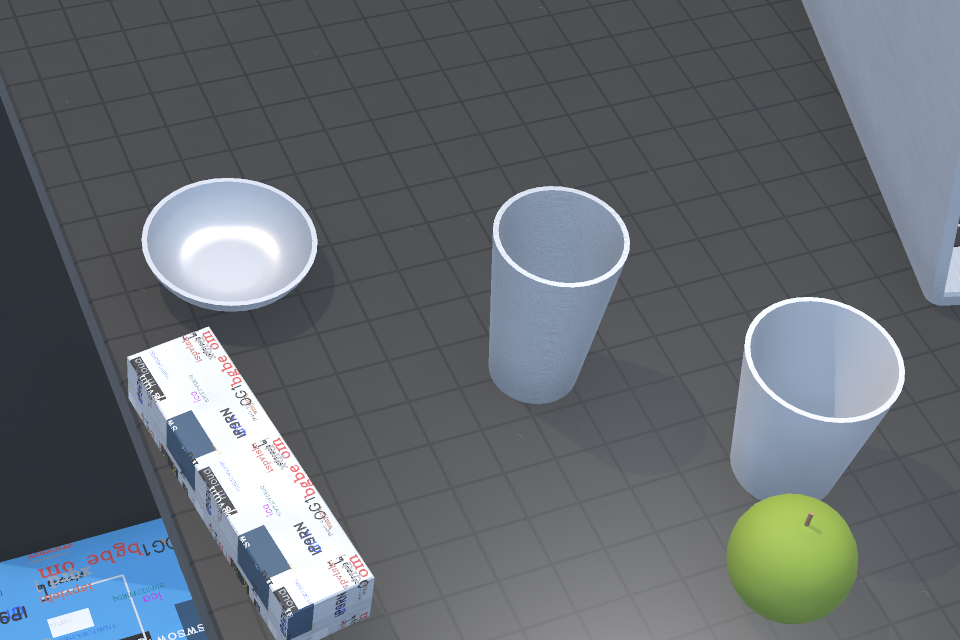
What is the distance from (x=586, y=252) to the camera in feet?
3.422

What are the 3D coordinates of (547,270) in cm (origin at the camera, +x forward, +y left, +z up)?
(106.2, -3.8, 2.8)

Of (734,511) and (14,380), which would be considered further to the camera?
(14,380)

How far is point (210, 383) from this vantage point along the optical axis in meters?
1.003

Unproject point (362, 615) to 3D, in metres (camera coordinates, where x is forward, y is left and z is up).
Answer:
(0.958, 0.060, -0.150)

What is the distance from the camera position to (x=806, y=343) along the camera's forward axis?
1034mm

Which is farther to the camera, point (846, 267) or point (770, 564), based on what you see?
point (846, 267)

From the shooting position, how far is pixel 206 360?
3.322 feet

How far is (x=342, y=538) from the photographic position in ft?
3.111

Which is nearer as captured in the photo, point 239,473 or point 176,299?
point 239,473

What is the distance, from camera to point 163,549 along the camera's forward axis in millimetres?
2048

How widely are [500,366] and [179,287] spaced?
0.624 ft

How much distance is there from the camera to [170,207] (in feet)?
3.621

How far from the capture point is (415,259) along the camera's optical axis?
1129 millimetres

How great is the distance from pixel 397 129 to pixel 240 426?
28.7 cm

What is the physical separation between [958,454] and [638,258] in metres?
0.222

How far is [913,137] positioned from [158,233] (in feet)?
1.473
